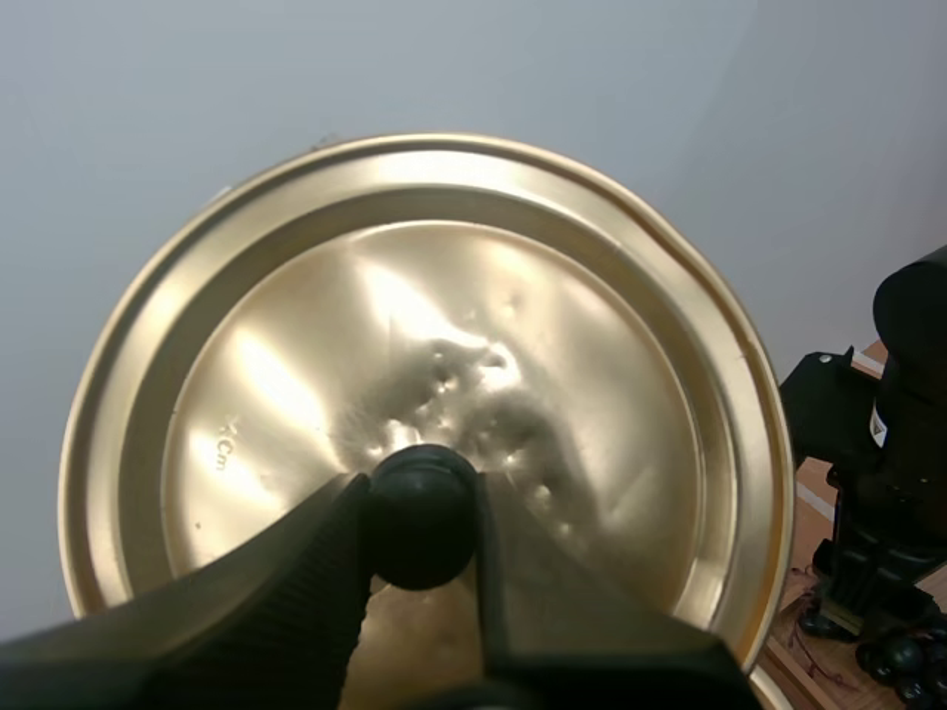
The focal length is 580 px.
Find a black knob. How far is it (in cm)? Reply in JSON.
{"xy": [422, 515], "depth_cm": 11.8}
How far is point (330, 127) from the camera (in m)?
0.316
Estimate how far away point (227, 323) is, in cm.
14.9
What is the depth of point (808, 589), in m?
0.455
